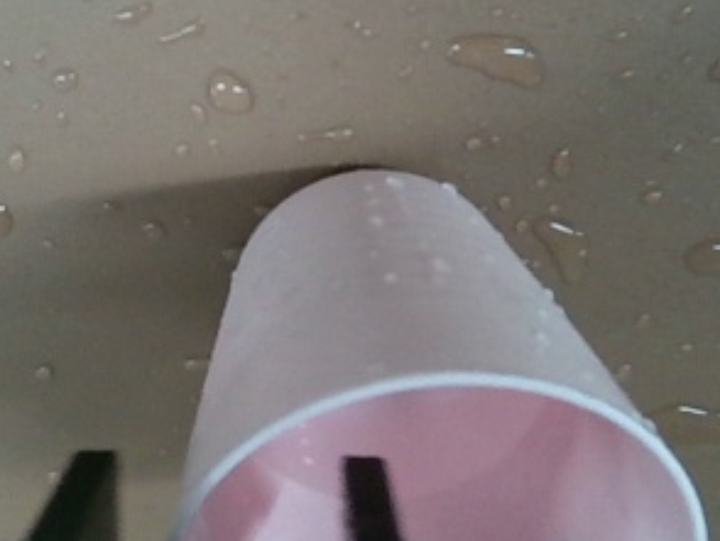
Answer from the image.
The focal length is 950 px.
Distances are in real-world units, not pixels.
How far off is the spot at pixel (304, 187) from the spot at pixel (557, 392)?
3.5 inches
Depth to the spot at pixel (260, 321), please.
5.9 inches
At what distance from the camera does the spot at pixel (544, 510) appear?
7.0 inches
How far does the spot at pixel (371, 84) lie from the point of view of this shot?
7.4 inches
How long would a straight line from the spot at pixel (540, 216) to the spot at pixel (371, 84) be?
1.9 inches
I want to know how far the spot at pixel (3, 167) is from the camera.
7.4 inches
Which one is closer up, the spot at pixel (557, 392) or the spot at pixel (304, 187)?
The spot at pixel (557, 392)
If I'm looking through this camera, how far away is the spot at pixel (540, 216)?
8.2 inches
